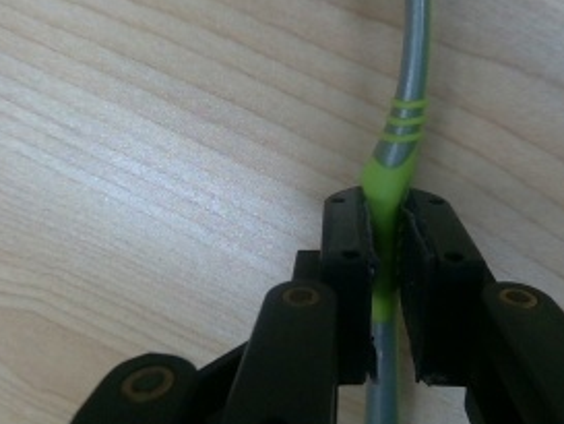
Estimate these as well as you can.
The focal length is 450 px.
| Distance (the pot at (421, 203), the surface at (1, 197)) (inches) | Pot not visible |
| 3D dist the toothbrush at (395, 154) to the surface at (279, 56) (inches) | 1.7 |
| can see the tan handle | NO |
| distance camera to the bench at (108, 114) (inches) | 4.7 |
